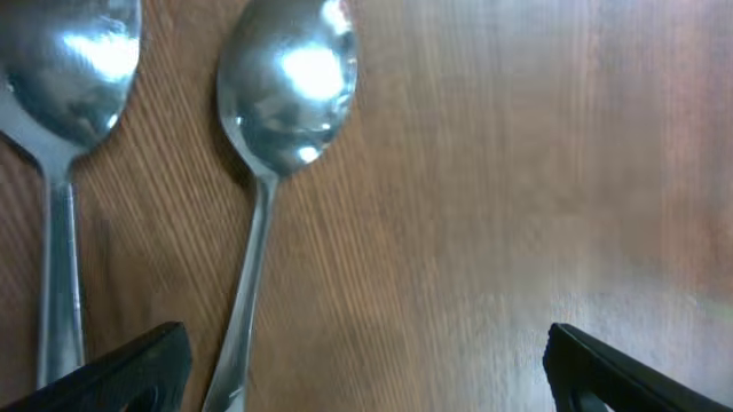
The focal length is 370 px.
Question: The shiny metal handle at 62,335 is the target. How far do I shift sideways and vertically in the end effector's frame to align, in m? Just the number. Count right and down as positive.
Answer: (-0.116, 0.034)

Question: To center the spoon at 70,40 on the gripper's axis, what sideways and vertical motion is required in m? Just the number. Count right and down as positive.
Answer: (-0.088, -0.070)

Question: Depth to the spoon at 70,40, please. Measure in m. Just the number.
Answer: 0.110

